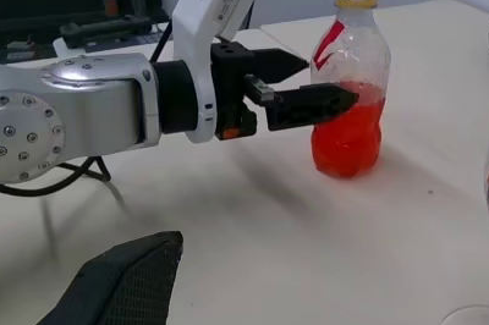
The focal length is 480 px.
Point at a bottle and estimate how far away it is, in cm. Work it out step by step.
Position in the image: (351, 59)
Edge pixels: (312, 79), (386, 79)
Size in the image = 386 - 312 = 74 px
True size ≈ 5.7 cm
Depth = focal length · true size / size in the image = 480 · 5.7 / 74 = 37.0 cm
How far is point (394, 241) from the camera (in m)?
0.35
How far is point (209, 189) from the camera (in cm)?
39.1
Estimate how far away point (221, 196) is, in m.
0.39
